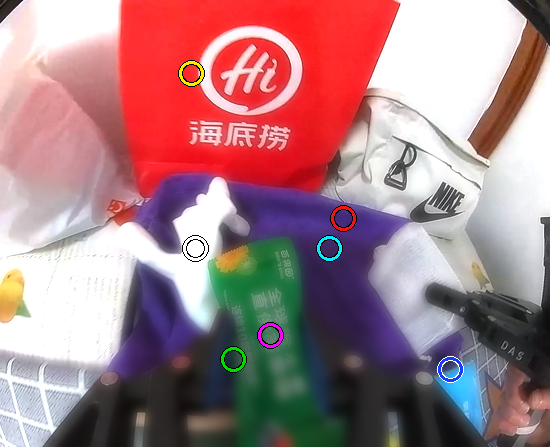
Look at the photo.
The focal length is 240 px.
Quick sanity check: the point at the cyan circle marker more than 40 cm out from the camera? no
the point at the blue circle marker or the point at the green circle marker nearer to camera the point at the green circle marker
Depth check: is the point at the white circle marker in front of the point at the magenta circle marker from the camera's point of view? no
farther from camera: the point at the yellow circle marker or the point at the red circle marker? the point at the red circle marker
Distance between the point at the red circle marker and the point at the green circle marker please about 22.5 cm
